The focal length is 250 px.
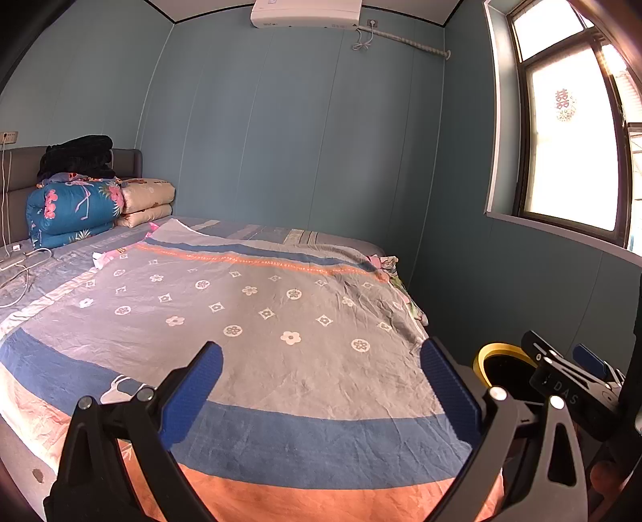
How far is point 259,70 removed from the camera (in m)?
1.463

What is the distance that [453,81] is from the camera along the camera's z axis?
1.200 meters

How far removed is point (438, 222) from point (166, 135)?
94.04 inches

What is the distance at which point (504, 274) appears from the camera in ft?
2.531

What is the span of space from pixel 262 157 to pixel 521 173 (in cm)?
172.3

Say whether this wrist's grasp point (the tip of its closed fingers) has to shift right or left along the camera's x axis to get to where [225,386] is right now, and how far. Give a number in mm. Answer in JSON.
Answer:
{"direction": "left", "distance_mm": 162}

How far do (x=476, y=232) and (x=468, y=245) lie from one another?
0.282 feet

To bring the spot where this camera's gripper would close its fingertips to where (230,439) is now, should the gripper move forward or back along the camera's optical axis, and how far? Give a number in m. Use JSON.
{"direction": "forward", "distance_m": 0.134}

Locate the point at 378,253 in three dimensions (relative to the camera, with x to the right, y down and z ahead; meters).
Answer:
(0.370, -0.126, 1.579)

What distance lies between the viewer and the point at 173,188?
1.749 metres

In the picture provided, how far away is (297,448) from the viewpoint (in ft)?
0.894

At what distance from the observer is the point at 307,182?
175.1cm

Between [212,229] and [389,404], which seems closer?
[389,404]

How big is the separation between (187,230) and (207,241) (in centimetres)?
17.7

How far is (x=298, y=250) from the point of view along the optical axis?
1.038 metres

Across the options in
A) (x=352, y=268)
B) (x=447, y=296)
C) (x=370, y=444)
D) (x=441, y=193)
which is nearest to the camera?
(x=370, y=444)

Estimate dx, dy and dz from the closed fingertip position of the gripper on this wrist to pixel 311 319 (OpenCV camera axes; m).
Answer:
(-0.025, 0.083, 0.492)

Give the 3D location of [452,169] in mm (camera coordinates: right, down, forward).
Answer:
(841, -668, 1324)

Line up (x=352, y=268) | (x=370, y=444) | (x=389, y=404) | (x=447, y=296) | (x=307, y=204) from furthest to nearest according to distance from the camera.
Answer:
(x=307, y=204)
(x=447, y=296)
(x=352, y=268)
(x=389, y=404)
(x=370, y=444)

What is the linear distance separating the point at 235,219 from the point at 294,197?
517 mm

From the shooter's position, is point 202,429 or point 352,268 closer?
point 202,429

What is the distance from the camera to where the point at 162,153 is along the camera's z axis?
172.7cm

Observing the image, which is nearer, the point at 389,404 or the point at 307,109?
the point at 389,404

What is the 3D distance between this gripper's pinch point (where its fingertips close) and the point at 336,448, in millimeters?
258

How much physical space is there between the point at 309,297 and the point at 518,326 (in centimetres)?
72.6

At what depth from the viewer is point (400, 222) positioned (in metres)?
1.786

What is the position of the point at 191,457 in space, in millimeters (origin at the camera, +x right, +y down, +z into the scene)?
(-164, 233, 214)
